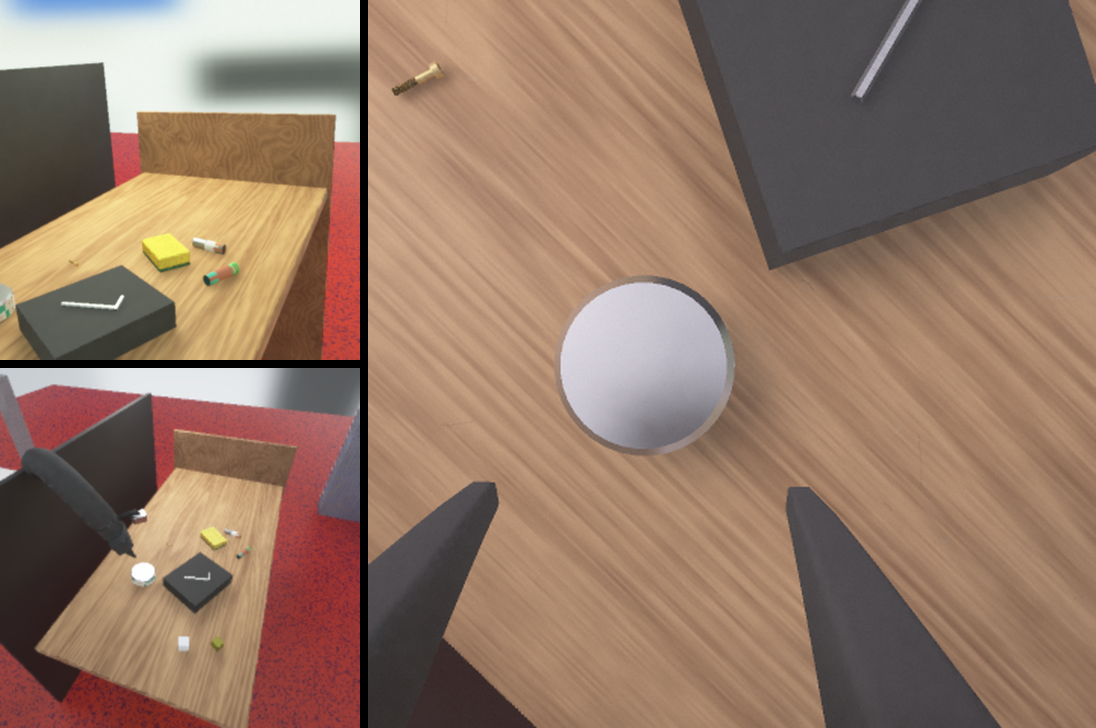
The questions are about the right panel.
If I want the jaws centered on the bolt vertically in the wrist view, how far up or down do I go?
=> It's 9.1 cm up.
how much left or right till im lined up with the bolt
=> Just about 13.0 cm left.
